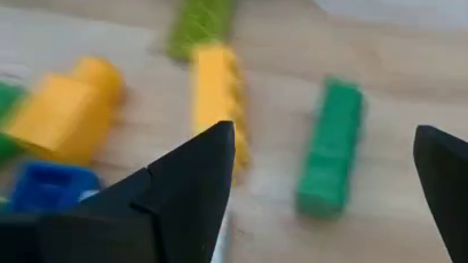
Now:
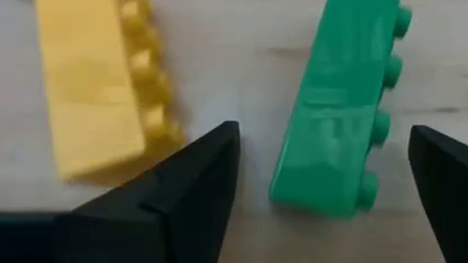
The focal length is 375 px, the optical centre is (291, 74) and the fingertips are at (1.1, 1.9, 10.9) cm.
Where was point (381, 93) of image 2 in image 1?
[351, 146]
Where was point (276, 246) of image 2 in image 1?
[297, 242]
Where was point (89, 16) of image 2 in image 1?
[216, 82]
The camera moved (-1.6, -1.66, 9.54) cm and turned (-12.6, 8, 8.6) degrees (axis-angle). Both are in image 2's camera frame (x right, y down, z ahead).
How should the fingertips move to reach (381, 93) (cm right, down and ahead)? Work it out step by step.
Same point in image 1: (351, 146)
Lens distortion: small
Without the rotation = (351, 146) rotated by (12.6, -8, -8.6) degrees = (301, 57)
Disparity in x = 301 − 381 = -80 px
Pixels from centre = 301 − 291 = 10 px
Depth = (focal length × move right − pixels from centre × move ahead) ÷ disparity = (375 × (-1.6) − 10 × 9.54) ÷ (-80) = (-600 − 95.4) ÷ (-80) = -695.4 ÷ (-80) = 8.7 cm
Right of the camera = (x − centre x) × depth ÷ focal length = (381 − 291) × 8.7 ÷ 375 = 2.1 cm
Down from the camera = (y − centre y) × depth ÷ focal length = (93 − 74) × 8.7 ÷ 375 = 0.4 cm
From the fingertips = (right, down, depth) − fingertips = (2.1, 0.4, 8.7) − (1.1, 1.9, 10.9) = (1.0, -1.5, -2.2) cm
If I closed now, would that point be between the fingertips? no
